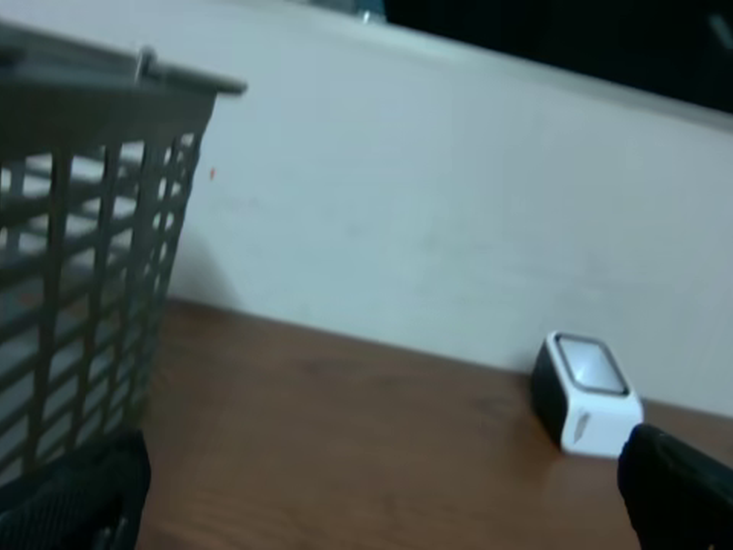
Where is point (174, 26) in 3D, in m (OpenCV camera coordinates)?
(-0.199, -0.258, 0.520)

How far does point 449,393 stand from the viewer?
1.819 ft

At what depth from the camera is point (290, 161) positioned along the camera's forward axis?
0.561 meters

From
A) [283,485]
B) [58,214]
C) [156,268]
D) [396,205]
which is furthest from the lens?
[396,205]

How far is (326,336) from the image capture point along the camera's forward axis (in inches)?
24.18

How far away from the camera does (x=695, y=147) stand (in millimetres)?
547

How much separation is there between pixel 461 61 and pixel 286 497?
0.449m

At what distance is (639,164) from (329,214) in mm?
359

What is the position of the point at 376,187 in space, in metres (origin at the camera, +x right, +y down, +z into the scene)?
(0.012, -0.100, 0.566)

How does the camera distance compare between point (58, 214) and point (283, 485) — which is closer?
point (58, 214)

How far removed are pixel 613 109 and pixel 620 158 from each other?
0.055 m

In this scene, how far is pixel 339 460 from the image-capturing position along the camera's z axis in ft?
1.359

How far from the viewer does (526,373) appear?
643mm

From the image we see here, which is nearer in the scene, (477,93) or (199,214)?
(477,93)

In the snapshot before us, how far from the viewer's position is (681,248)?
587 millimetres

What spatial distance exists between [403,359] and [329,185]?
22.6 cm

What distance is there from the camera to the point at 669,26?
0.549 meters

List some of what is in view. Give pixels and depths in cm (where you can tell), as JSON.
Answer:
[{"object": "brown desk", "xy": [333, 449], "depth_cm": 42.5}, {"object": "white scanner", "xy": [585, 396], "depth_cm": 48.4}, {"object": "grey mesh basket", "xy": [14, 291]}, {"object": "pale wall", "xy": [423, 199], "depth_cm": 56.9}]
